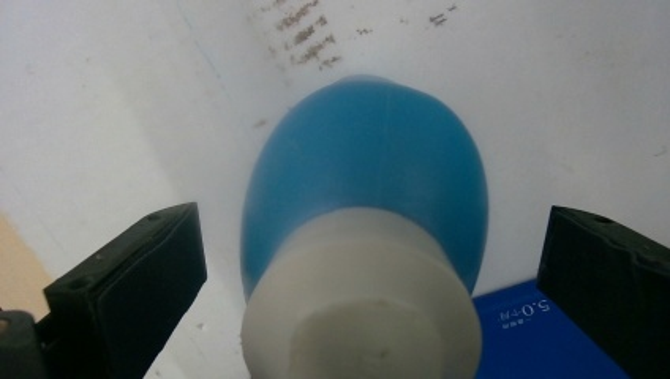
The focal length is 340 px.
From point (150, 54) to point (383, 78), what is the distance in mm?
149

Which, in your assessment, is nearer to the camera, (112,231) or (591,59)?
(591,59)

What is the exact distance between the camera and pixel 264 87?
0.219 m

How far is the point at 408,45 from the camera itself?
20.7 cm

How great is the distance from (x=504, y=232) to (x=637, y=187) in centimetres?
8.8

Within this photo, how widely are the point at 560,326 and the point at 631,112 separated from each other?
138 mm

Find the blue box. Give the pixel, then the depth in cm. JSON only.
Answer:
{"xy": [536, 335], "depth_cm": 20.3}

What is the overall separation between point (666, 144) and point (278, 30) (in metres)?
0.253

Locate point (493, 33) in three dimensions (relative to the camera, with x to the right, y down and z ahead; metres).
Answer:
(0.095, -0.092, 0.202)

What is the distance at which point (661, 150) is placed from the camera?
21.6 cm

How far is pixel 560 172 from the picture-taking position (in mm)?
224

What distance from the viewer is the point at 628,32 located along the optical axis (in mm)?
197

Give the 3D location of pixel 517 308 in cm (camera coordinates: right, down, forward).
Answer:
(12.3, 8.0, 22.6)

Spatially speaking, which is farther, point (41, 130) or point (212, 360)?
point (212, 360)

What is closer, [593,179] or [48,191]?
[593,179]

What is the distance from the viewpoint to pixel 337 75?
0.703 feet

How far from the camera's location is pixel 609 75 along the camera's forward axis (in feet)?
0.671

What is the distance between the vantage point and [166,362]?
29.3 centimetres
